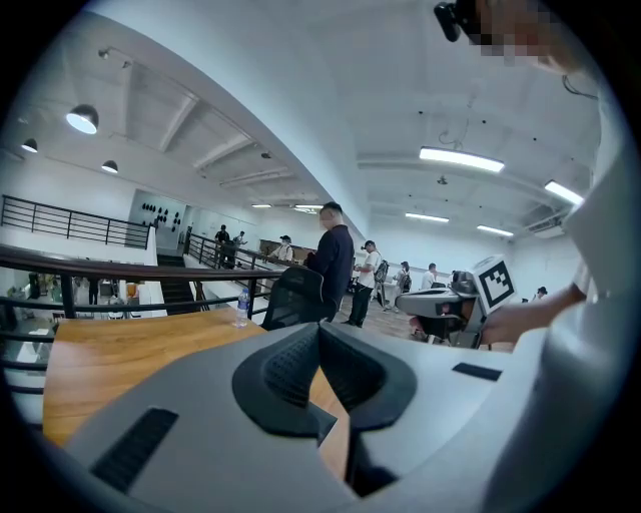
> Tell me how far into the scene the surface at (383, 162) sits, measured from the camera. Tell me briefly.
The surface at (383, 162) is at a depth of 2.86 m.
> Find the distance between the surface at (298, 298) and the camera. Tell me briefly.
Looking through the camera, the surface at (298, 298) is about 0.99 m away.
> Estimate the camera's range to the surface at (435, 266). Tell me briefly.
The distance between the lens and the surface at (435, 266) is 3.40 m.
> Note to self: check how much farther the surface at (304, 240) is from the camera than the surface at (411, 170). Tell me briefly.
The front-to-back separation from the surface at (411, 170) back to the surface at (304, 240) is 2.65 m.
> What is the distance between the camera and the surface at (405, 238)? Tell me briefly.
Looking through the camera, the surface at (405, 238) is about 4.85 m away.
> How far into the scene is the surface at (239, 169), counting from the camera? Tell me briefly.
From where the picture was taken, the surface at (239, 169) is about 4.25 m away.
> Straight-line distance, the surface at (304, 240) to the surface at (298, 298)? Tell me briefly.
Going straight from the surface at (304, 240) to the surface at (298, 298) covers 4.61 m.
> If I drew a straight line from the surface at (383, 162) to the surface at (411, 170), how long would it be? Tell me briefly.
Going straight from the surface at (383, 162) to the surface at (411, 170) covers 0.70 m.
